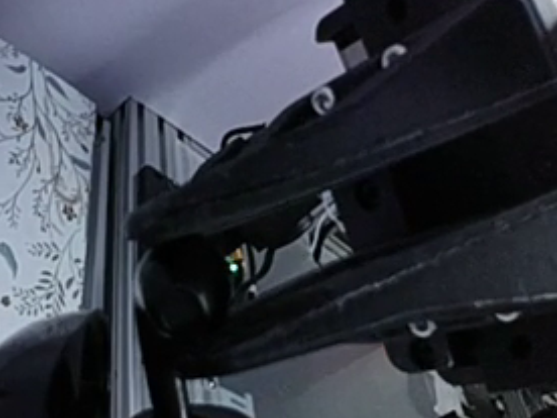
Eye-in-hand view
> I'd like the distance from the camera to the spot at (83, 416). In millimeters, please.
88 millimeters
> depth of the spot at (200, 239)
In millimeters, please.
94 millimeters
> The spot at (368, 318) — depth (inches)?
3.9 inches
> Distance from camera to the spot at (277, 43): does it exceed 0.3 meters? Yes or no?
yes
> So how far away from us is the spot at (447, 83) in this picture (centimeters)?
10.7 centimeters
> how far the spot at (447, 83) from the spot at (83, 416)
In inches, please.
2.9 inches
